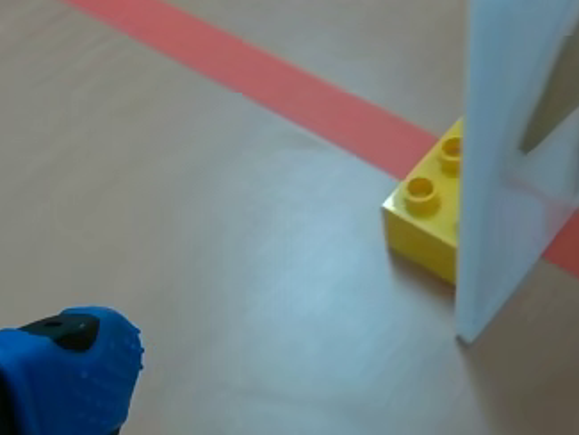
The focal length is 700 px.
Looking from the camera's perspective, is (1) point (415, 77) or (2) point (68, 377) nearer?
(2) point (68, 377)

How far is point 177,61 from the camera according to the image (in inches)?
9.91

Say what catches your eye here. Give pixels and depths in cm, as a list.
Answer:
- small yellow studded brick (428, 204): 17.6 cm

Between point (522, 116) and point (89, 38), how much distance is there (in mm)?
186

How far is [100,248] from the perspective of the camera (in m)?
0.212

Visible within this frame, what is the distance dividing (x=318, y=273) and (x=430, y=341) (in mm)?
37

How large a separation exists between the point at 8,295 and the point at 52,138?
58mm

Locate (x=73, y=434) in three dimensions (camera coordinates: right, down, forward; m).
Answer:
(-0.030, 0.030, 0.097)

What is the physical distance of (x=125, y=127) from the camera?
0.239 metres

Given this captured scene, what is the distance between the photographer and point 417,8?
0.248 meters

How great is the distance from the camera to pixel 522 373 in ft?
0.548

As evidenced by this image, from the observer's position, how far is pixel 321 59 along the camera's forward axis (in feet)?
0.791

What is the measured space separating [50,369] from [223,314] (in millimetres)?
102

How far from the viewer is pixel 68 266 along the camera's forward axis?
211 mm

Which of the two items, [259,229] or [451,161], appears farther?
[259,229]

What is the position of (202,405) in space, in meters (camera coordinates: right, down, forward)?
(-0.022, 0.048, 0.178)

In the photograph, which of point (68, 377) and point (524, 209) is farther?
point (524, 209)

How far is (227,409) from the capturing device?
0.579 feet
